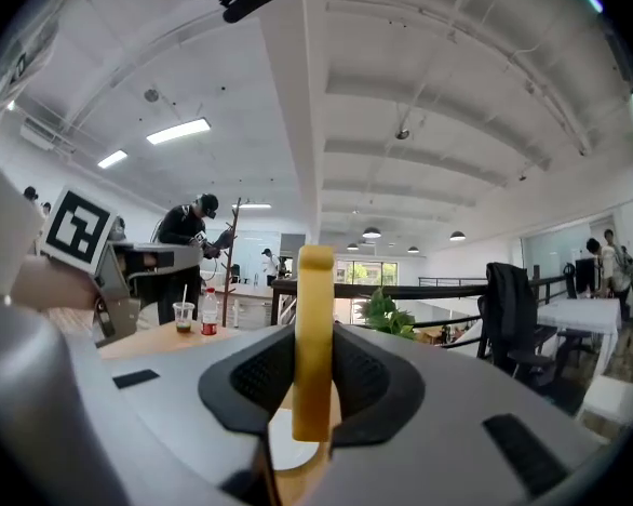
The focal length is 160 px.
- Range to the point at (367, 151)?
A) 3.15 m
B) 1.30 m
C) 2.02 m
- A) 3.15 m
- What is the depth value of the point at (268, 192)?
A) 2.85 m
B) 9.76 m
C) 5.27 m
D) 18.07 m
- C) 5.27 m
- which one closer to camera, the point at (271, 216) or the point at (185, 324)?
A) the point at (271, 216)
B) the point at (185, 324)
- B) the point at (185, 324)
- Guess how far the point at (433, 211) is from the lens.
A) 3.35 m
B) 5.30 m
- B) 5.30 m
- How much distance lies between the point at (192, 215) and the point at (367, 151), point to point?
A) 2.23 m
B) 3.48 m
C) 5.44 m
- B) 3.48 m
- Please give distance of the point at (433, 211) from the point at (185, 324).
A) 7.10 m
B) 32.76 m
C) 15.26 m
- A) 7.10 m
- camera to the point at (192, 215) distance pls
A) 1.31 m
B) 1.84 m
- A) 1.31 m
